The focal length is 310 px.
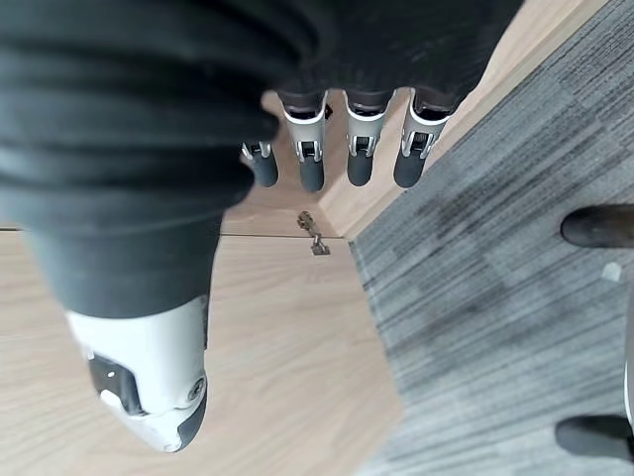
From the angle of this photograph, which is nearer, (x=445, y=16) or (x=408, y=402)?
(x=445, y=16)

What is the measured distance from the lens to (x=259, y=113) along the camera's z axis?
60 mm

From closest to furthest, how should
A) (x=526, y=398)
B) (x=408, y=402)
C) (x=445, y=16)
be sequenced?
(x=445, y=16) < (x=526, y=398) < (x=408, y=402)

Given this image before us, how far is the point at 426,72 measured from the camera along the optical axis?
77 millimetres

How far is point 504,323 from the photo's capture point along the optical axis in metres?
0.58

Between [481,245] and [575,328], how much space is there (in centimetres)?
19.6

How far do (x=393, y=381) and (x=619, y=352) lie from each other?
383mm

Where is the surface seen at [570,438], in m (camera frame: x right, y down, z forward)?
(0.460, 0.319, 0.527)

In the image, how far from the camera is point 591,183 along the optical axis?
0.49m

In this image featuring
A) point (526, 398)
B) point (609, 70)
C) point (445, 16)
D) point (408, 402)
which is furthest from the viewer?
point (408, 402)

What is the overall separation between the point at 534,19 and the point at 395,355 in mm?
664

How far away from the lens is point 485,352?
603 mm

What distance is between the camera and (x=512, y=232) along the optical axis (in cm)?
56.6

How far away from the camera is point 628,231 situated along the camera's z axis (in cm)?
46.4

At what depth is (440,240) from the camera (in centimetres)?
64.5

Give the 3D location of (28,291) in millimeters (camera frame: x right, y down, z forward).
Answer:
(-251, 34, 283)

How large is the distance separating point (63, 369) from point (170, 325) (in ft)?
0.98

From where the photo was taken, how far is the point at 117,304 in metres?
0.06

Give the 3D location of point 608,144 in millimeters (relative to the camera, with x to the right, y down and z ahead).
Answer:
(476, -170, 477)

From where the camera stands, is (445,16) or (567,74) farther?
(567,74)

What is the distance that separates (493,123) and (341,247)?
37.2cm

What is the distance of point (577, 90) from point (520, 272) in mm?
308

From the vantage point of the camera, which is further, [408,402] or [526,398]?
[408,402]
